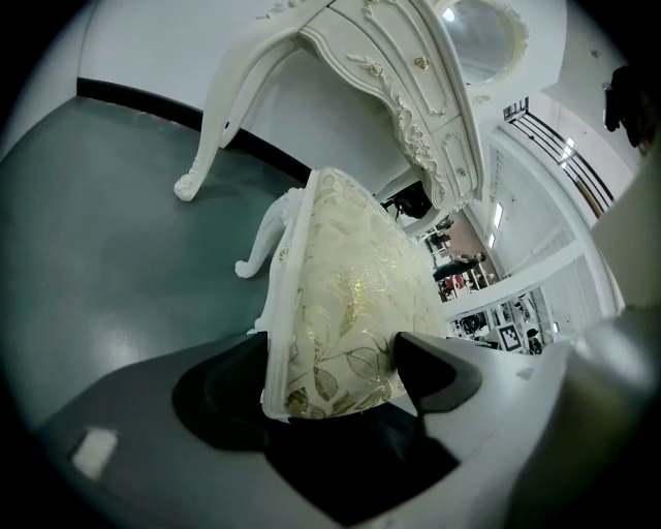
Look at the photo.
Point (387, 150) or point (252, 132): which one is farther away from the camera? Point (387, 150)
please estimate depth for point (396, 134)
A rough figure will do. 35 cm
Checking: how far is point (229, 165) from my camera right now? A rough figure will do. 54 cm
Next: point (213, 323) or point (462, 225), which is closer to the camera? Point (213, 323)
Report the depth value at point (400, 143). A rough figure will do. 36 cm
